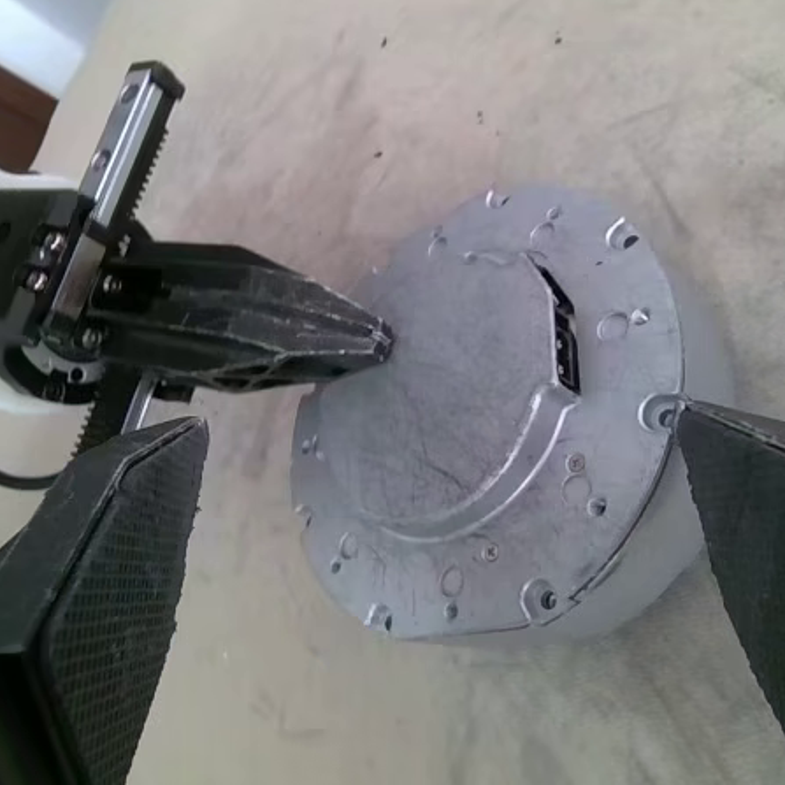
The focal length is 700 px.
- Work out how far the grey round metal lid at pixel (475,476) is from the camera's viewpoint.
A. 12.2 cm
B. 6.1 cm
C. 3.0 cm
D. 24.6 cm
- A
